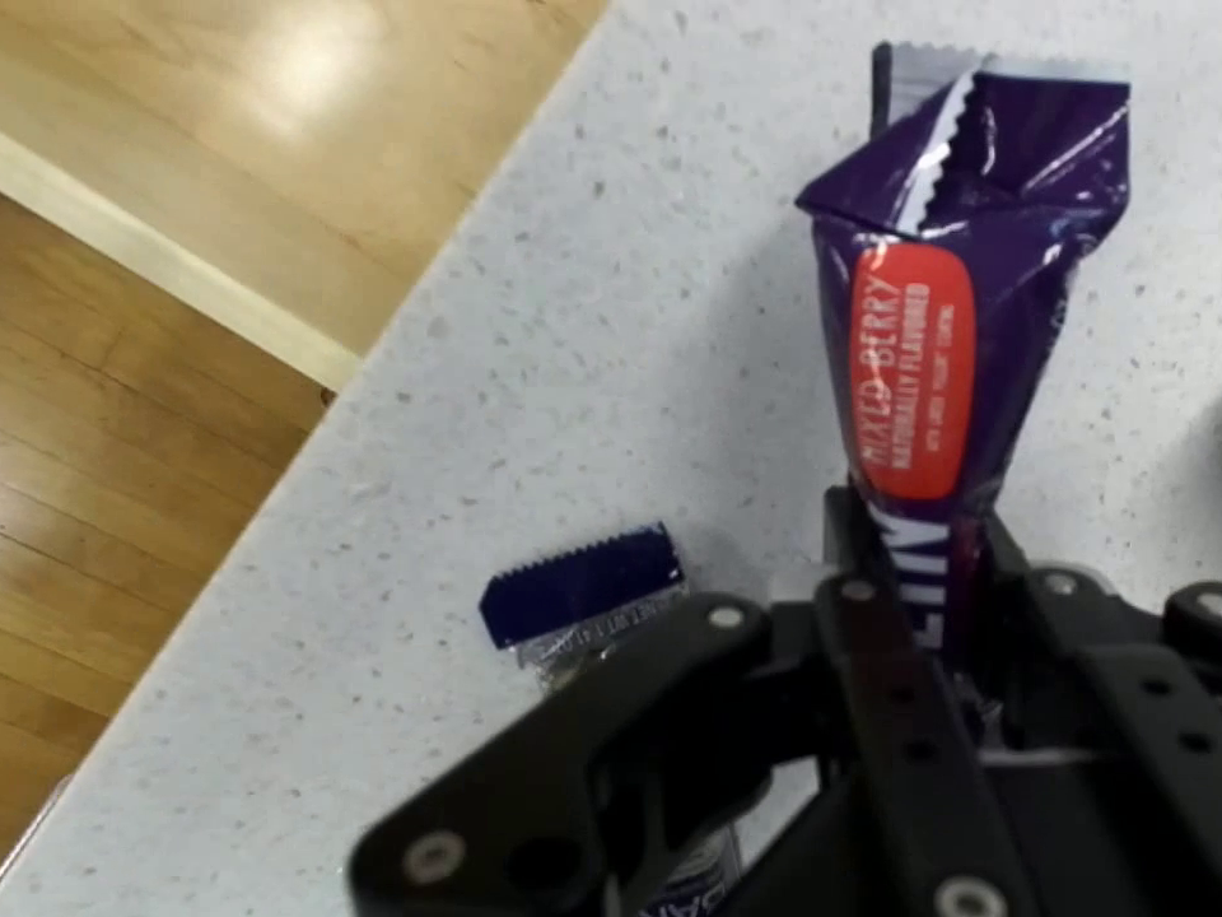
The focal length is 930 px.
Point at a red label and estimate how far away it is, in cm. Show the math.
Position in the image: (913, 284)
Endpoints: (850, 371), (973, 371)
Span in pixels = 973 − 850 = 123 px
Actual span ≈ 1.7 cm
Distance from the camera = focal length × actual span / span in pixels = 930 × 1.7 / 123 = 12.9 cm
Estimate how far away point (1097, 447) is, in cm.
22.8
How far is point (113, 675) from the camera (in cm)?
112.6
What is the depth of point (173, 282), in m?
0.234
